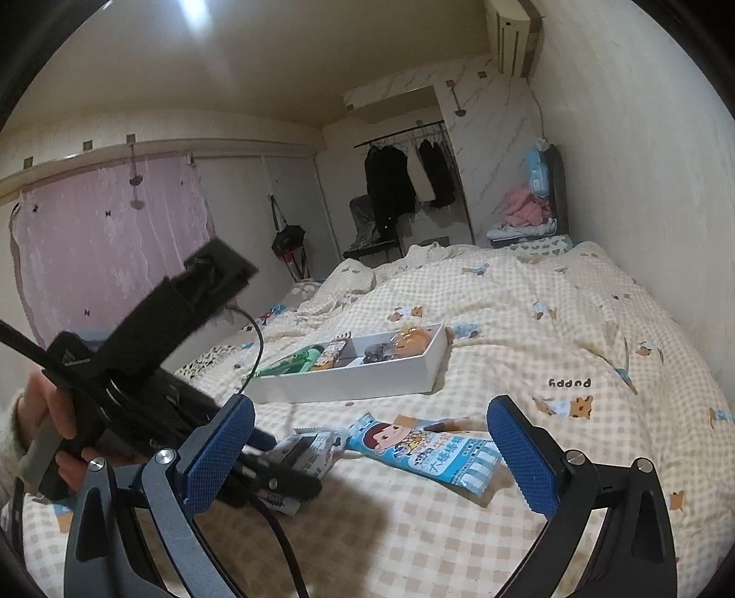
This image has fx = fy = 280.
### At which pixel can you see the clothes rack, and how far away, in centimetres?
column 404, row 180, 230.3 centimetres

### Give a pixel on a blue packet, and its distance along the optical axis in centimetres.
column 426, row 451, 17.1 centimetres

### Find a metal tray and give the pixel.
I can't spot any metal tray.

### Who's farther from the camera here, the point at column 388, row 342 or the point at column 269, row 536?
the point at column 388, row 342

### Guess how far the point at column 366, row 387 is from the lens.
around 29.9 centimetres

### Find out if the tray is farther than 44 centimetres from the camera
nope

